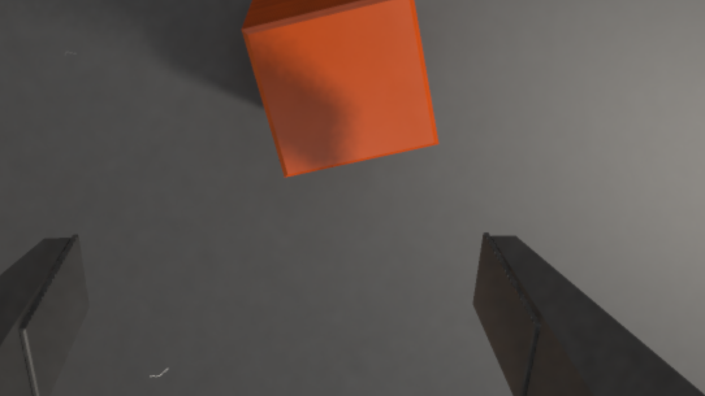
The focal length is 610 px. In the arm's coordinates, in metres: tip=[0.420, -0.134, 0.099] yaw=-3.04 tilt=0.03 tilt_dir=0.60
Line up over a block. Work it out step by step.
Block: pixel (341, 69)
Where the gripper would land: (289, 131)
Error right in the picture ≈ 0.012 m
Error up in the picture ≈ 0.031 m
Picture right, in the arm's axes = (cos(yaw), sin(yaw)) = (cos(-3.04), sin(-3.04)) = (-0.995, -0.101)
Picture up, in the arm's axes = (-sin(yaw), cos(yaw)) = (0.101, -0.995)
Move = error right * picture right + error up * picture up = 0.012 * (-0.995, -0.101) + 0.031 * (0.101, -0.995) = (-0.009, -0.032) m
Goal = tip + move = (0.420, -0.134) + (-0.009, -0.032) = (0.411, -0.166) m
Distance to move = sqrt((-0.009)^2 + (-0.032)^2) = 0.033 m
Lined up before the move (within 0.02 m)? 0.033 >= 0.02, so no
